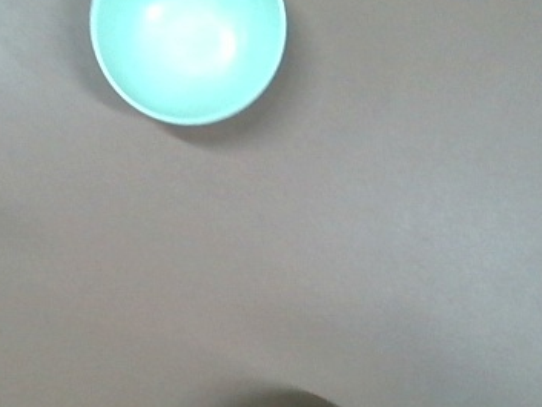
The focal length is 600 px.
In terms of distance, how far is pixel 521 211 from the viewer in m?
0.510

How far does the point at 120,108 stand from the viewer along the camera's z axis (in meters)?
0.463

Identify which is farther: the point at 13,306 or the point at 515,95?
the point at 515,95

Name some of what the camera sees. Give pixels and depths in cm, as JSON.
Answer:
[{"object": "green bowl", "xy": [188, 26], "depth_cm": 45.6}]

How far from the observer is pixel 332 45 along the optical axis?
0.481 m

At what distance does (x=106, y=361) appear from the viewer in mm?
471

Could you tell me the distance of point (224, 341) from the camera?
0.483 meters

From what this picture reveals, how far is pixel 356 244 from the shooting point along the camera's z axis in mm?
493

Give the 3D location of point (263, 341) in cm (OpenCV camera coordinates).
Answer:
(-0.7, 11.4, 48.7)

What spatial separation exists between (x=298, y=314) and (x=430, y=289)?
11.0cm

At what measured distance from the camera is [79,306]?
46.6 centimetres

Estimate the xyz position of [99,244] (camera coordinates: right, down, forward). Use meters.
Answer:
(-0.139, 0.033, 0.466)

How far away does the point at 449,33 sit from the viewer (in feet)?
1.619

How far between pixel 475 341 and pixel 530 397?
0.225ft

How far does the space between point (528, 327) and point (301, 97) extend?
0.267 metres

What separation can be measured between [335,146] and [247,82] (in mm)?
93
